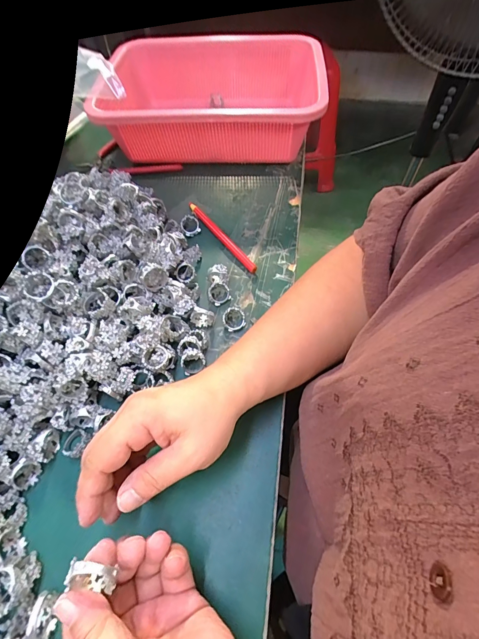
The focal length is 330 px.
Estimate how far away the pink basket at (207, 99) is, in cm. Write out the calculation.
Opposite edges: (84, 104), (329, 101)
True span across the line of sight ≈ 35.4 cm
Span in the image = √((329 - 84)² + (104 - 101)²) = 245 px
Distance = focal length × true span / span in the image = 330 × 35.4 / 245 = 47.7 cm
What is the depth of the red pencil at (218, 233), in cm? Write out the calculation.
Opposite edges: (189, 203), (255, 272)
True span across the line of sight ≈ 11.6 cm
Span in the image = √((255 - 189)² + (272 - 203)²) = 95 px
Distance = focal length × true span / span in the image = 330 × 11.6 / 95 = 40.3 cm
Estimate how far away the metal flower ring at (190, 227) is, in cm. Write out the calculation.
Opposite edges: (186, 215), (194, 236)
True span across the line of sight ≈ 2.8 cm
Span in the image = √((194 - 186)² + (236 - 215)²) = 22 px
Distance = focal length × true span / span in the image = 330 × 2.8 / 22 = 42.0 cm
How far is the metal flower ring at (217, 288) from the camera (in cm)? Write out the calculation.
Opposite edges: (216, 264), (220, 306)
True span across the line of sight ≈ 4.5 cm
Span in the image = √((220 - 216)² + (306 - 264)²) = 42 px
Distance = focal length × true span / span in the image = 330 × 4.5 / 42 = 35.4 cm
